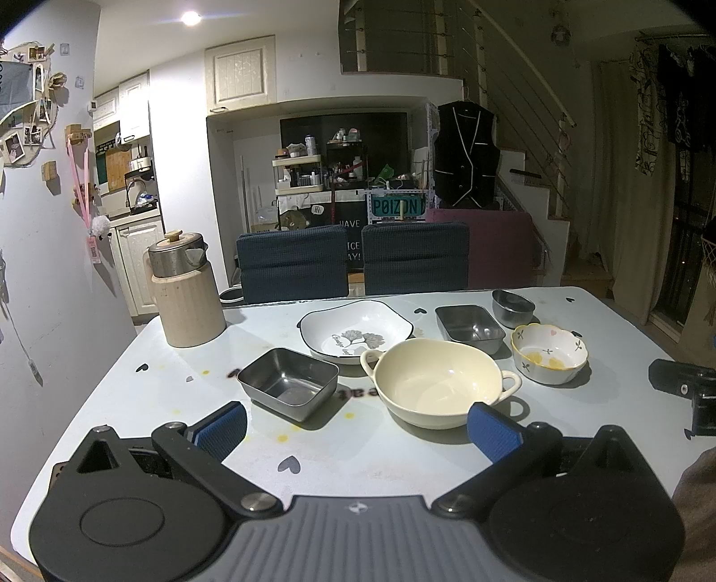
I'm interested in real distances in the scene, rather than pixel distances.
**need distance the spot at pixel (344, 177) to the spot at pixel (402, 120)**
2.2 ft

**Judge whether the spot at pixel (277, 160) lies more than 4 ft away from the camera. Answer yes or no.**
Yes

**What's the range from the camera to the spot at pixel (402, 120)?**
7.0 ft

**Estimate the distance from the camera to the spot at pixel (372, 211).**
6.8 ft

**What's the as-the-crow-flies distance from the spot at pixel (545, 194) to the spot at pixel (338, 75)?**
5.4 ft

